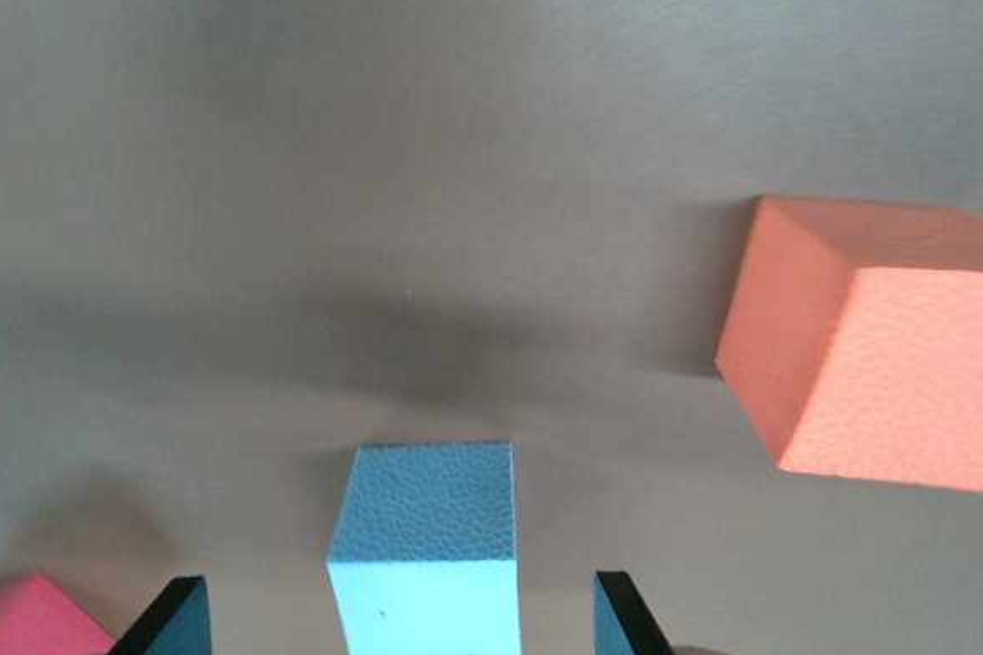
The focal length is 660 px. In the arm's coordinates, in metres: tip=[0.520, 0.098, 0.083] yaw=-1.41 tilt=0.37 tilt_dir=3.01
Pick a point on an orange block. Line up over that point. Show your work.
Orange block: at (850, 356)
Going straight down, the gripper lands at: (440, 396)
Error right in the image ≈ 0.108 m
Error up in the image ≈ 0.051 m
Image right, in the arm's axes = (cos(yaw), sin(yaw)) = (cos(-1.41), sin(-1.41)) = (0.160, -0.987)
Image up, in the arm's axes = (-sin(yaw), cos(yaw)) = (0.987, 0.160)
Move = error right * image right + error up * image up = 0.108 * (0.160, -0.987) + 0.051 * (0.987, 0.160) = (0.068, -0.098) m
Goal = tip + move = (0.520, 0.098) + (0.068, -0.098) = (0.588, 0.000) m
Distance to move = sqrt(0.068^2 + (-0.098)^2) = 0.119 m
Lined up before moving (within 0.02 m)? 0.119 >= 0.02, so no
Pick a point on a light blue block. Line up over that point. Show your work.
Light blue block: at (425, 542)
Going straight down, the gripper lands at: (440, 396)
Error right in the image ≈ -0.001 m
Error up in the image ≈ -0.028 m
Image right, in the arm's axes = (cos(yaw), sin(yaw)) = (cos(-1.41), sin(-1.41)) = (0.160, -0.987)
Image up, in the arm's axes = (-sin(yaw), cos(yaw)) = (0.987, 0.160)
Move = error right * image right + error up * image up = -0.001 * (0.160, -0.987) + (-0.028) * (0.987, 0.160) = (-0.028, -0.003) m
Goal = tip + move = (0.520, 0.098) + (-0.028, -0.003) = (0.492, 0.095) m
Distance to move = sqrt((-0.028)^2 + (-0.003)^2) = 0.028 m
Lined up before moving (within 0.02 m)? 0.028 >= 0.02, so no
